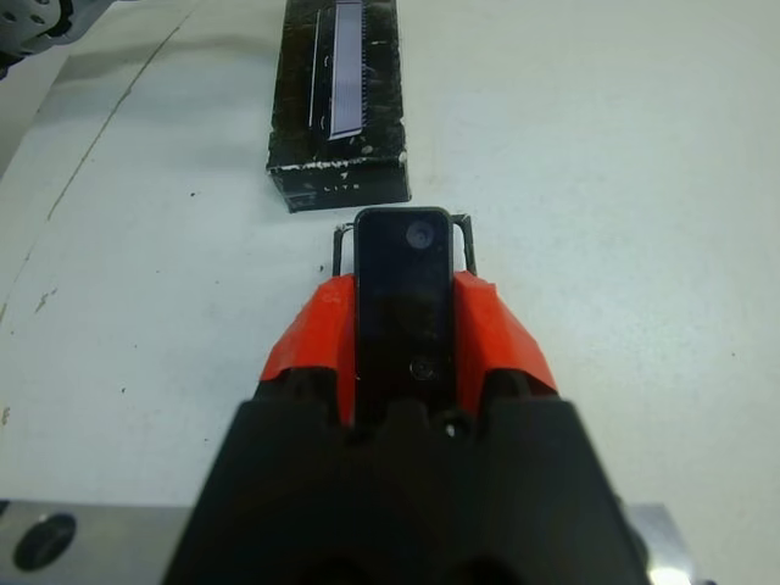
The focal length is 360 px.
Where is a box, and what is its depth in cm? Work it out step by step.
Pixel: (336, 146)
Opposite edges: (275, 107), (400, 98)
Size in the image = √((400 − 275)² + (107 − 98)²) = 125 px
Real size ≈ 5.2 cm
Depth = focal length × real size ÷ size in the image = 360 × 5.2 ÷ 125 = 15.0 cm
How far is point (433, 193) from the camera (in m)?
0.162
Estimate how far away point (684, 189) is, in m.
0.156
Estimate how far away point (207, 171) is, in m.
0.174
